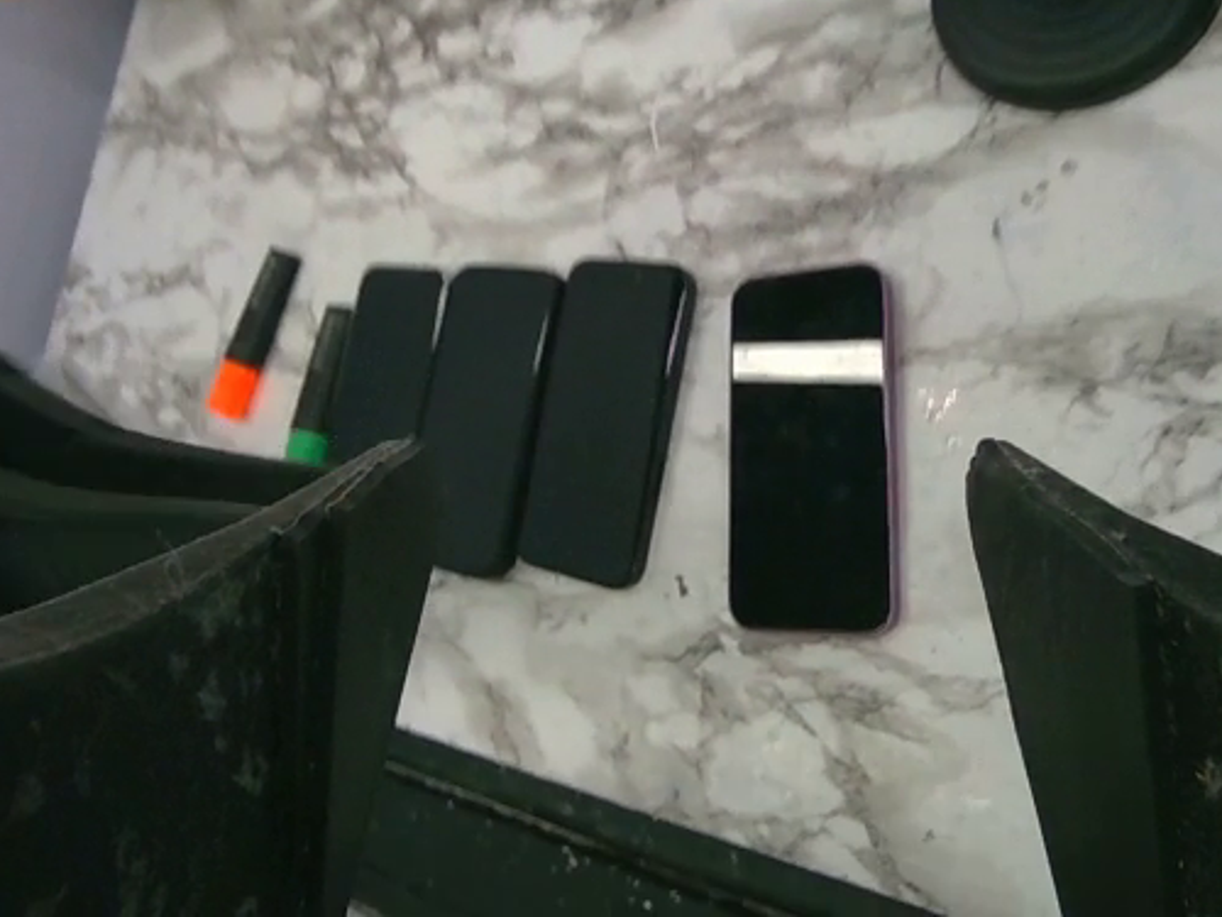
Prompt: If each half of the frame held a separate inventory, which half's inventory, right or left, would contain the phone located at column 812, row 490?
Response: Right.

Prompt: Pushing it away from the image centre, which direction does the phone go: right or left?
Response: Right.

